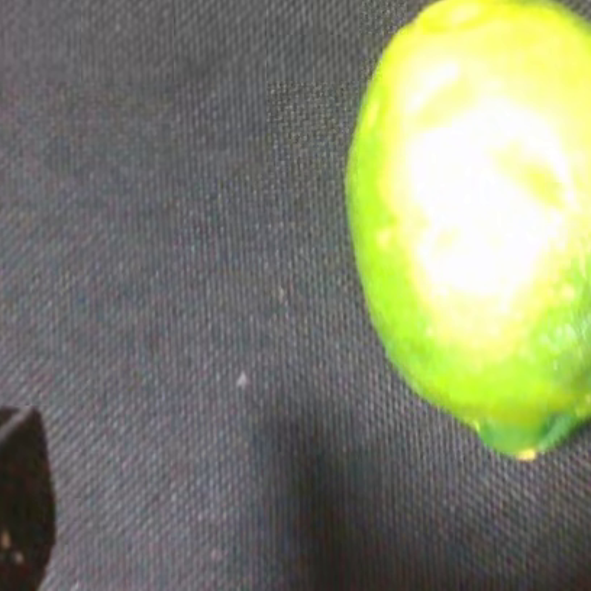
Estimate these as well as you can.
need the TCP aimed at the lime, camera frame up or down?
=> up
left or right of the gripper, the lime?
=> right
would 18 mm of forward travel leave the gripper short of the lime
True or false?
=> true
